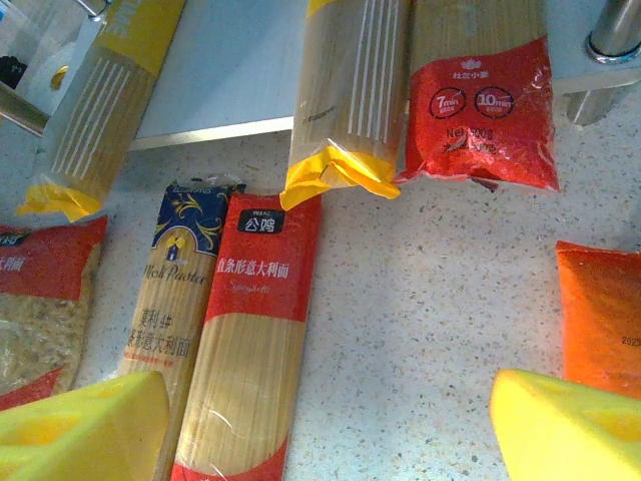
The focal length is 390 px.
### Width of the red pack at pixel (482, 127) please. [cm] Format: JSON
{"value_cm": 7.6}

